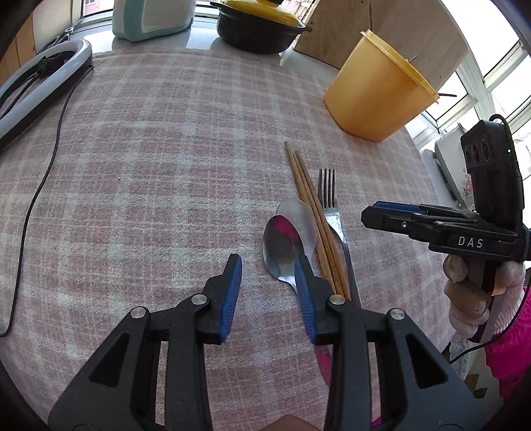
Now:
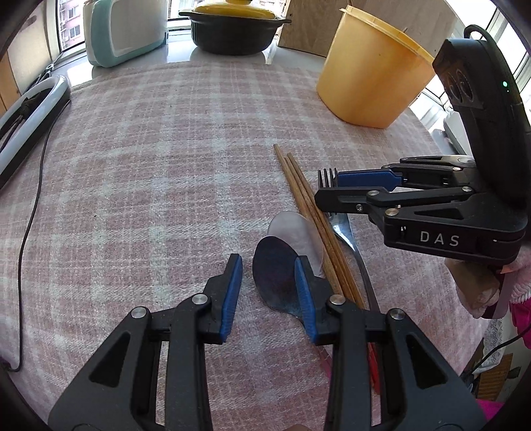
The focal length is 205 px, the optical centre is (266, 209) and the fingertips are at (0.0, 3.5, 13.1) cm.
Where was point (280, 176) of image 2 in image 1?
[288, 169]
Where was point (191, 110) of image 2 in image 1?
[215, 98]
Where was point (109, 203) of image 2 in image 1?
[134, 169]
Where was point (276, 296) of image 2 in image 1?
[278, 267]
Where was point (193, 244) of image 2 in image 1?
[212, 214]
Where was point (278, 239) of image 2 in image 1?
[284, 218]
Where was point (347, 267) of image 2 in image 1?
[335, 251]
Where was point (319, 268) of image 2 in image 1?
[313, 249]
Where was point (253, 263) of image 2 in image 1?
[261, 236]
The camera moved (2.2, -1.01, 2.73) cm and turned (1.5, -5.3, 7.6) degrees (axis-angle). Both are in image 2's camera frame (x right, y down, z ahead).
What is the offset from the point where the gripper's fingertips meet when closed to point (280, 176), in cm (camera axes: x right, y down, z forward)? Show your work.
Match in image 1: (288, 169)
Lens distortion: small
With the camera's turn undone = (288, 169) rotated by (-1.5, 5.3, -7.6) degrees = (302, 170)
Disparity in x = 302 - 280 = 22 px
Pixels from centre = 302 - 266 = 36 px
Depth = (focal length × move right - pixels from centre × move ahead) / disparity = (205 × 2.2 - 36 × 2.73) / 22 = (451 - 98.28) / 22 = 352.72 / 22 = 16.0 cm
Right of the camera = (x - centre x) × depth / focal length = (280 - 266) × 16.0 / 205 = 1.1 cm
Down from the camera = (y - centre y) × depth / focal length = (176 - 209) × 16.0 / 205 = -2.6 cm
From the fingertips = (right, down, depth) - fingertips = (1.1, -2.6, 16.0) - (0.0, 3.5, 13.1) = (1.1, -6.1, 2.9) cm
Between the fingers? no
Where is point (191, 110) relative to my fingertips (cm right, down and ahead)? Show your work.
Match in image 1: (215, 98)
Lens distortion: large, but it mostly cancels out here
With the camera's turn undone = (215, 98) rotated by (-1.5, 5.3, -7.6) degrees = (222, 113)
Disparity in x = 222 - 191 = 31 px
Pixels from centre = 222 - 266 = -44 px
Depth = (focal length × move right - pixels from centre × move ahead) / disparity = (205 × 2.2 - (-44) × 2.73) / 31 = (451 - (-120.12)) / 31 = 571.12 / 31 = 18.4 cm
Right of the camera ≈ -7.8 cm
Down from the camera ≈ -10.2 cm
From the fingertips = (right, down, depth) - fingertips = (-7.8, -10.2, 18.4) - (0.0, 3.5, 13.1) = (-7.8, -13.7, 5.3) cm
Between the fingers? no
